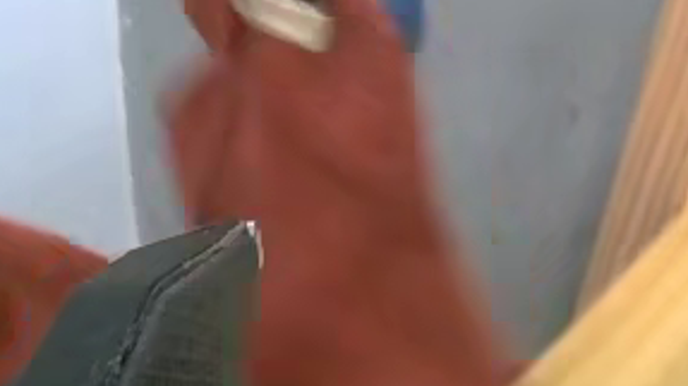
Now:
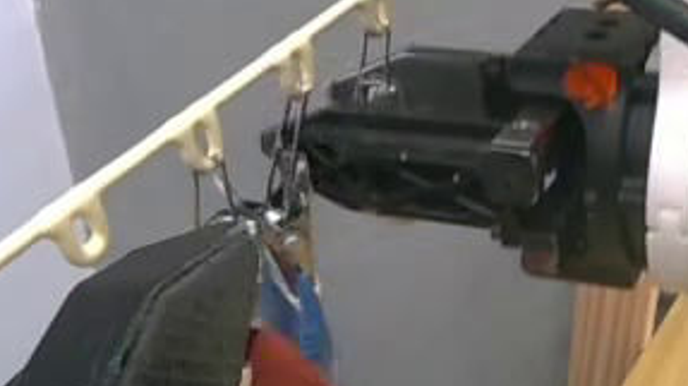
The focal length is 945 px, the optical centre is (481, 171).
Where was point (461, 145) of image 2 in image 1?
moved
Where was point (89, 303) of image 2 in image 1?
on the gripper
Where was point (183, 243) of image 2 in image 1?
on the gripper
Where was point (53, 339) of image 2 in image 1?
on the gripper
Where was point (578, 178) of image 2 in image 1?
moved
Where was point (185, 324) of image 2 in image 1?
on the gripper
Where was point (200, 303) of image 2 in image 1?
on the gripper
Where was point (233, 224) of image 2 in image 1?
on the gripper
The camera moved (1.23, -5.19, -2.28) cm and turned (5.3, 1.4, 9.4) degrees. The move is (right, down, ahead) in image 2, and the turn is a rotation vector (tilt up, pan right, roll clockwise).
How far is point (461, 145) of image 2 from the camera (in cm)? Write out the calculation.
Match in image 1: it moved, so can't triangulate
Estimated depth ≈ 20.9 cm
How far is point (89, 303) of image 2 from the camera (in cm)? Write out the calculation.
Match in image 1: it moves with the camera, so can't triangulate
Estimated depth ≈ 7.8 cm
